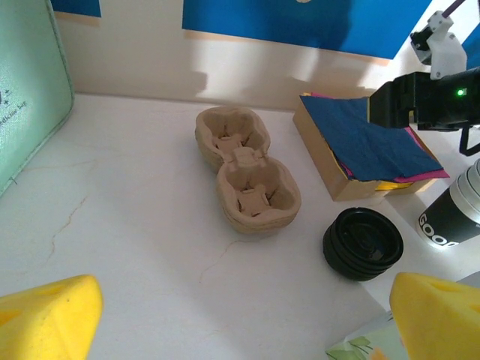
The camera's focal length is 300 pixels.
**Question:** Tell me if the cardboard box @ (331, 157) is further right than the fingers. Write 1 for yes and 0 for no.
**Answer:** 1

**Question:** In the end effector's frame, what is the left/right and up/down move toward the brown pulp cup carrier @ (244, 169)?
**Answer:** 0.1 cm to the right, 9.3 cm down

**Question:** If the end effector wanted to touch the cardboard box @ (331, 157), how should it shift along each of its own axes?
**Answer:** 14.2 cm to the right, 10.3 cm down, 37.8 cm forward

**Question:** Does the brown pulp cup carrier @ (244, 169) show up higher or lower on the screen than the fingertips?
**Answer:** higher

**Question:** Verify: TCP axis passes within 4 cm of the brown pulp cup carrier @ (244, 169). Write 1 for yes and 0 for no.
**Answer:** 0

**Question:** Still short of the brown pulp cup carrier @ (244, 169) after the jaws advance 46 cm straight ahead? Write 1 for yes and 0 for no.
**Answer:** 0

